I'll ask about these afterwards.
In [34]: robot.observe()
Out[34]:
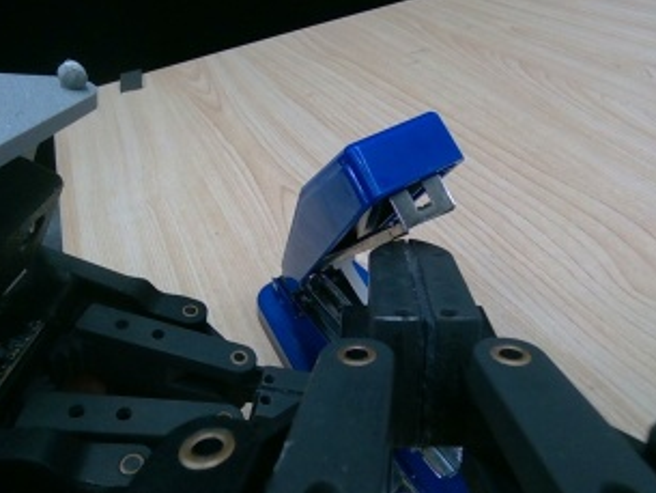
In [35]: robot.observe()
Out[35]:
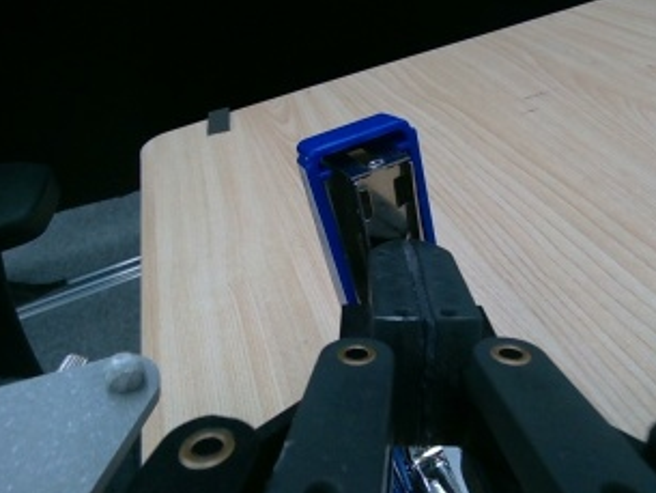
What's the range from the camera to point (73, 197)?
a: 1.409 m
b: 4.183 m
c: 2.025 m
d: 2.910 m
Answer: a
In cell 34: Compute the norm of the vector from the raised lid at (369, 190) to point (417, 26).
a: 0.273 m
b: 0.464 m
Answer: b
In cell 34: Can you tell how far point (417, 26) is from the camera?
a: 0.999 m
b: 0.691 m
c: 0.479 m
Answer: c
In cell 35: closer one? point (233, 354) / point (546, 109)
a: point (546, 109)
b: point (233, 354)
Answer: b
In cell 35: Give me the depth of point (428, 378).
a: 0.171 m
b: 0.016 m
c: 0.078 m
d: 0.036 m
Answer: c
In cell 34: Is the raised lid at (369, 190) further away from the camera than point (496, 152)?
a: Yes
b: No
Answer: b
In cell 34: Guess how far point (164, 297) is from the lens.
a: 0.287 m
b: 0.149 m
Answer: b
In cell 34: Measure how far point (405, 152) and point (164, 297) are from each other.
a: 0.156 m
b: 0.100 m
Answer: b
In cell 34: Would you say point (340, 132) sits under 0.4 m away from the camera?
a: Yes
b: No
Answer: a
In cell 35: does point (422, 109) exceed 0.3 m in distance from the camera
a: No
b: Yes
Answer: b
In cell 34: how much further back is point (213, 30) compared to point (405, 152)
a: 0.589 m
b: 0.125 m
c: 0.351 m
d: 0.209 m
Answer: a
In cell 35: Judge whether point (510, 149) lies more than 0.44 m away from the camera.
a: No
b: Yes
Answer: a
